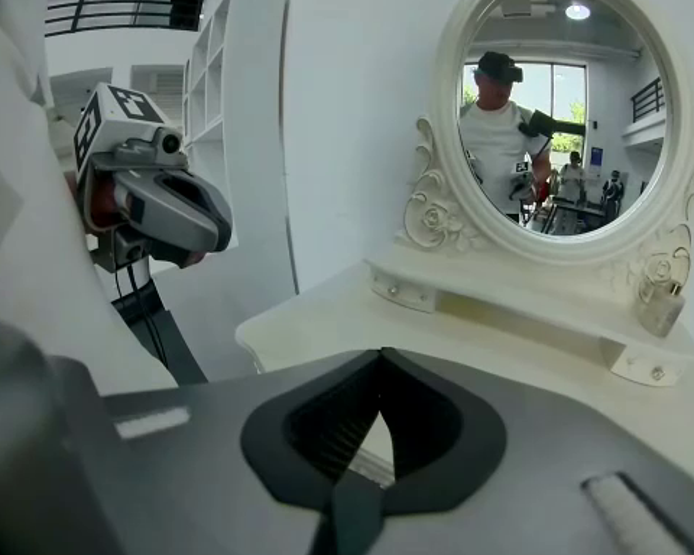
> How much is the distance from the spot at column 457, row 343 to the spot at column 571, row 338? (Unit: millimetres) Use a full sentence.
The real-world distance between the spot at column 457, row 343 and the spot at column 571, row 338 is approximately 234 mm.
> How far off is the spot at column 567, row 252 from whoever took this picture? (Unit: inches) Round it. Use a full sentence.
The spot at column 567, row 252 is at a depth of 11 in.
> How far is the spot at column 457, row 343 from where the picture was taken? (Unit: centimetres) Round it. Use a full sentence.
The estimated depth of the spot at column 457, row 343 from the camera is 38 cm.
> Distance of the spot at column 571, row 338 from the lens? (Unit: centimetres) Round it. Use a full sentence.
The estimated depth of the spot at column 571, row 338 from the camera is 29 cm.
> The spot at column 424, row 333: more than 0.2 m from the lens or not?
Yes.
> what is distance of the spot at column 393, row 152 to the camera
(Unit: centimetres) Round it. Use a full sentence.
In this image, the depth of the spot at column 393, row 152 is roughly 51 cm.
